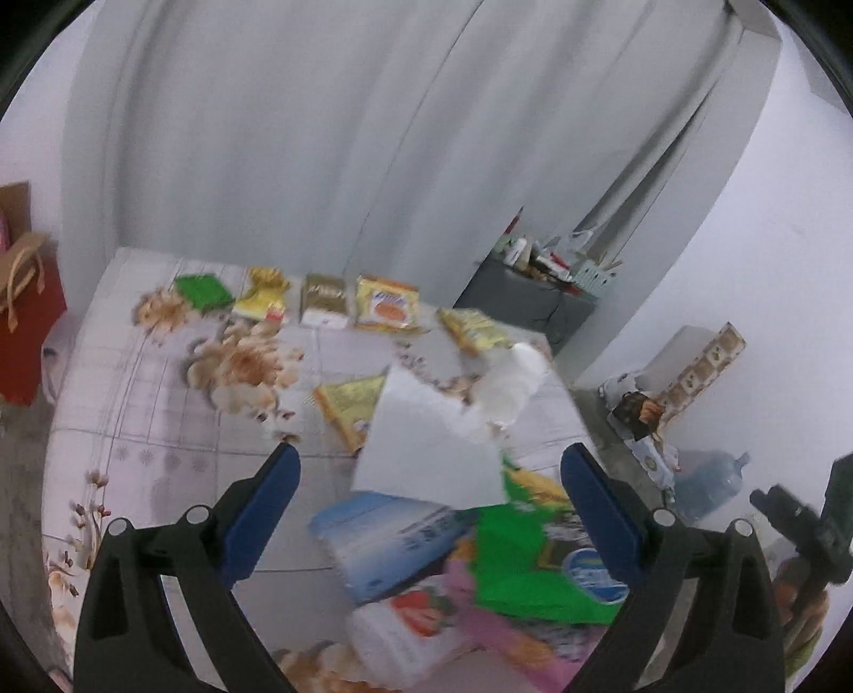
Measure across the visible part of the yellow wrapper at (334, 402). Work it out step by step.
Physical size ≈ 6.2 cm
Edges: (313, 396), (373, 415)
Size in the image = √((373 - 313)² + (415 - 396)²) = 63 px
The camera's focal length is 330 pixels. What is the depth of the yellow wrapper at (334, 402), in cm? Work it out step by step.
Depth = focal length · physical size / size in the image = 330 · 6.2 / 63 = 32.5 cm
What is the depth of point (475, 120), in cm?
74.8
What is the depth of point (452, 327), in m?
0.476
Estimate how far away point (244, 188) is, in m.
0.715
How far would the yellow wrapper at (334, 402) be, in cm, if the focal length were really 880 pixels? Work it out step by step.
Depth = focal length · physical size / size in the image = 880 · 6.2 / 63 = 86.6 cm
